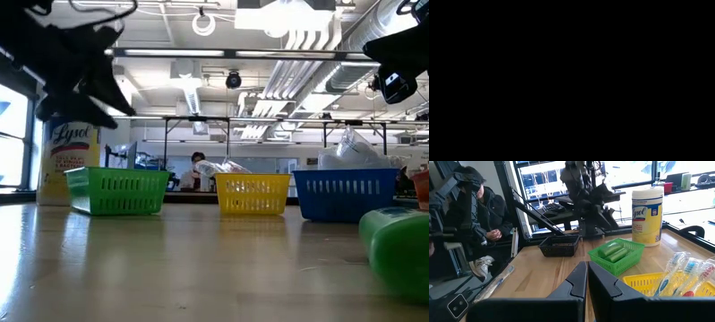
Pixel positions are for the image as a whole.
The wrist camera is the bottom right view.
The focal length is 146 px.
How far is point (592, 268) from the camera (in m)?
0.090
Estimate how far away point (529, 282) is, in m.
0.450
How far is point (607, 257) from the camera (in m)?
0.439
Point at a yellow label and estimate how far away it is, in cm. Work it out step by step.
Pixel: (647, 215)
Edge pixels: (647, 205), (647, 243)
Apparent size = 243 - 205 = 38 px
Physical size ≈ 13.9 cm
Depth = focal length × physical size / apparent size = 146 × 13.9 / 38 = 53.4 cm
